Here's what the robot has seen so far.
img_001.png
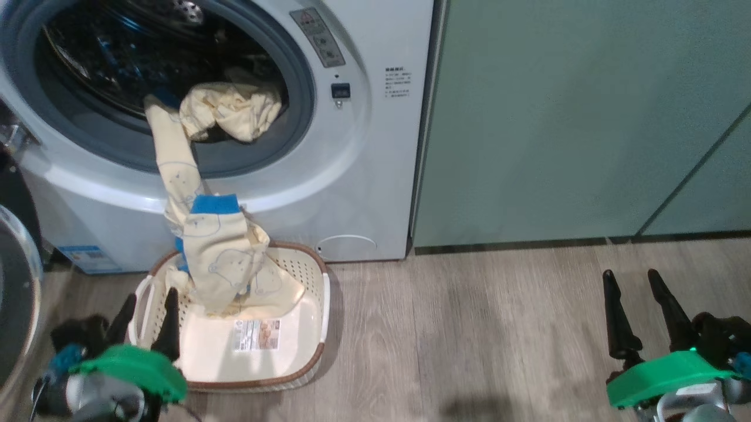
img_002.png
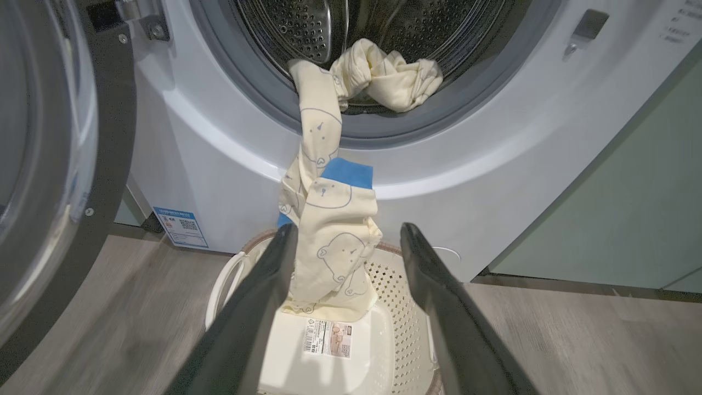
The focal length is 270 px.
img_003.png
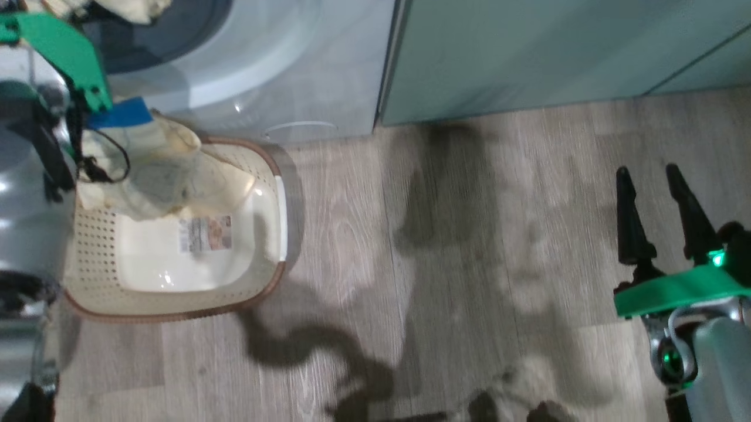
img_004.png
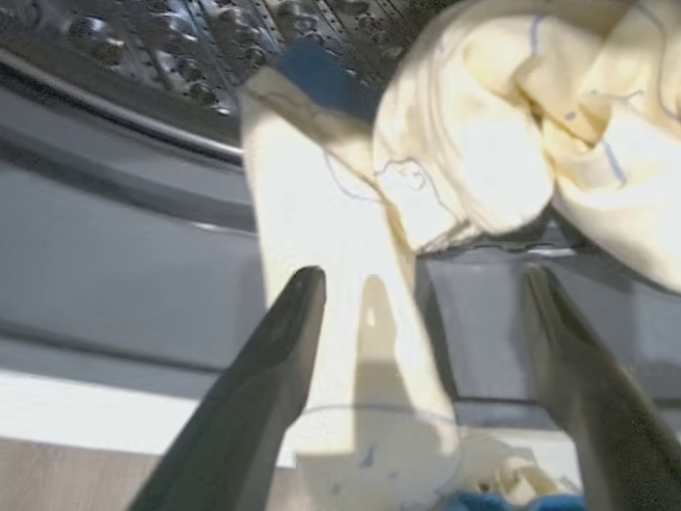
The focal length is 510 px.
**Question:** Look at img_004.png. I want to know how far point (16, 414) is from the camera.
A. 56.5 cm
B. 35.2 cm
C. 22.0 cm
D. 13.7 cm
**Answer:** C

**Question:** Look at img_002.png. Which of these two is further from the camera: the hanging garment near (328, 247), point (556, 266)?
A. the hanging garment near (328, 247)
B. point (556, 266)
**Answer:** B

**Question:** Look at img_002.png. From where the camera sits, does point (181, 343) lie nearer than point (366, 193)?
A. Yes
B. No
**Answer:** B

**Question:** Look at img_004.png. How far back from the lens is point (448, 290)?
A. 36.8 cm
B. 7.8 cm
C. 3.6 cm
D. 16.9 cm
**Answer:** D

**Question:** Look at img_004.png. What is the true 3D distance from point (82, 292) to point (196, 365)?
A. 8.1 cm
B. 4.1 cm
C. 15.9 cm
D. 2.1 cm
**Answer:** B

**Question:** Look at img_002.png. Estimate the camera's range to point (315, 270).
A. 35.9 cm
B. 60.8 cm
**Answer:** A

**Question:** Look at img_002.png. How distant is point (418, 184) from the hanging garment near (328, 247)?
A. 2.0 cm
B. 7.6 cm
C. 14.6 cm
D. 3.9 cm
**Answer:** C

